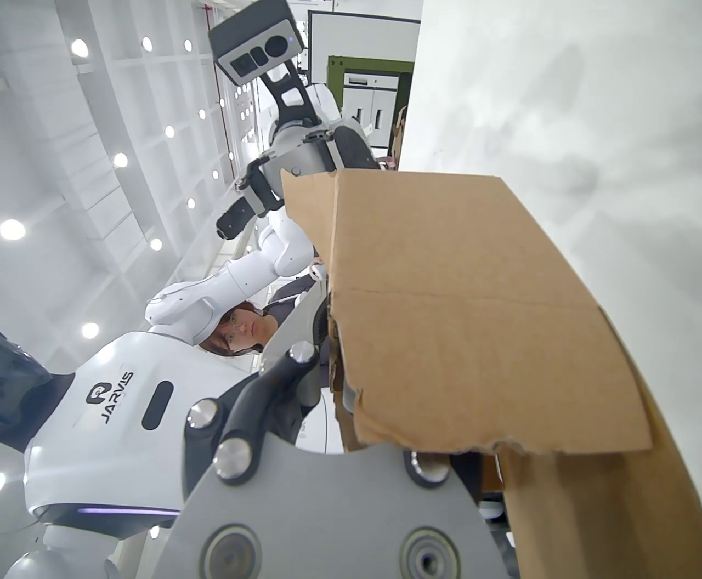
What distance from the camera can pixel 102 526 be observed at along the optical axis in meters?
0.293

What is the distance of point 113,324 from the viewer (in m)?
3.876

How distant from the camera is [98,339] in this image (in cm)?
363.8

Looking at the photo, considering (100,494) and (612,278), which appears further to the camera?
(100,494)

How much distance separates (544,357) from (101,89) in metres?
5.679

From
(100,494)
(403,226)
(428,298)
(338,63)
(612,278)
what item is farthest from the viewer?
(338,63)

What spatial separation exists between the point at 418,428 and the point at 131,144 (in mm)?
5553

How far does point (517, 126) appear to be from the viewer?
25.5cm

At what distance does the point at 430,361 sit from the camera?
0.066m

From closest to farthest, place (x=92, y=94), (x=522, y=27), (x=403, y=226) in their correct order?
(x=403, y=226)
(x=522, y=27)
(x=92, y=94)

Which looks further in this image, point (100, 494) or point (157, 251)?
point (157, 251)

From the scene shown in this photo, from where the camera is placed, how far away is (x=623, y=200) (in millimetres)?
161

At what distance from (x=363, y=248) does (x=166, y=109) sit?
630.8 centimetres

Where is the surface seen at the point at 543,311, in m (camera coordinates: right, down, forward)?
(0.059, 0.011, 0.076)

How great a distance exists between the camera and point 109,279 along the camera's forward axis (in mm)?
3822

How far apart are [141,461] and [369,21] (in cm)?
190.4

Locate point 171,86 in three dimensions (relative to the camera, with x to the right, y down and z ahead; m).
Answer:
(-3.261, -3.524, 4.619)

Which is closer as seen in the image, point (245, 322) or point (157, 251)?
point (245, 322)

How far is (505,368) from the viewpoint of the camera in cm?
6.5

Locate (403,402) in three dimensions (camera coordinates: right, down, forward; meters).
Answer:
(0.013, 0.030, 0.060)

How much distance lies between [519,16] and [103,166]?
5392 mm

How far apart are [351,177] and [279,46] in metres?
0.154

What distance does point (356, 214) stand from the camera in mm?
102
